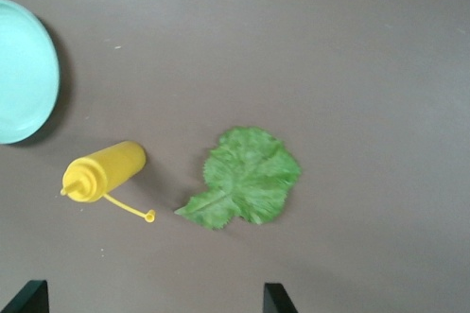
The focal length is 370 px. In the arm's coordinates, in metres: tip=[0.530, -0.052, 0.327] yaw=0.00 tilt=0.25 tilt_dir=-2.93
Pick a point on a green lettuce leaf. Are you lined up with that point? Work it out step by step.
Green lettuce leaf: pixel (250, 172)
Spot straight below the gripper: (233, 163)
Error right in the picture ~ 0.021 m
Error up in the picture ~ -0.011 m
Picture right, in the arm's axes = (cos(yaw), sin(yaw)) = (cos(0.00), sin(0.00)) = (1.000, 0.000)
Picture up, in the arm's axes = (-sin(yaw), cos(yaw)) = (0.000, 1.000)
Move = error right * picture right + error up * picture up = 0.021 * (1.000, 0.000) + (-0.011) * (0.000, 1.000) = (0.021, -0.011) m
Goal = tip + move = (0.530, -0.052) + (0.021, -0.011) = (0.551, -0.063) m
Length of the move = sqrt(0.021**2 + (-0.011)**2) = 0.024 m
Lined up (within 0.02 m)? 0.024 >= 0.02, so no
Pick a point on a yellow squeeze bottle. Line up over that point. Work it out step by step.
Yellow squeeze bottle: pixel (92, 175)
Spot straight below the gripper: (233, 163)
Error right in the picture ~ -0.127 m
Error up in the picture ~ 0.009 m (as if seen from straight overhead; perspective puts the point's pixel below the landing spot)
Picture right, in the arm's axes = (cos(yaw), sin(yaw)) = (cos(0.00), sin(0.00)) = (1.000, 0.000)
Picture up, in the arm's axes = (-sin(yaw), cos(yaw)) = (0.000, 1.000)
Move = error right * picture right + error up * picture up = -0.127 * (1.000, 0.000) + 0.009 * (0.000, 1.000) = (-0.127, 0.009) m
Goal = tip + move = (0.530, -0.052) + (-0.127, 0.009) = (0.403, -0.043) m
Length of the move = sqrt((-0.127)**2 + 0.009**2) = 0.127 m
Lined up to begin with (within 0.02 m)? 0.127 >= 0.02, so no
